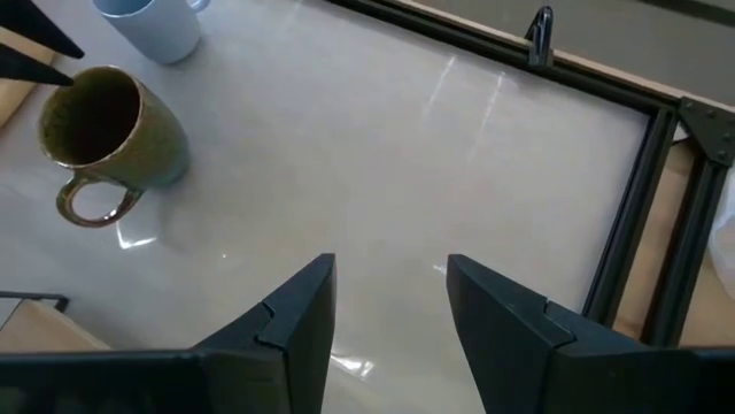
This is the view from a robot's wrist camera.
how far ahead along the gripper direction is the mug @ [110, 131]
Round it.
~0.30 m.

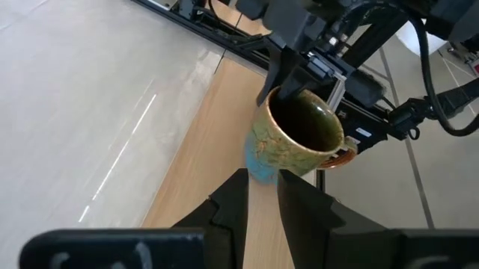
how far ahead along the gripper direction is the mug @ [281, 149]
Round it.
~0.15 m.

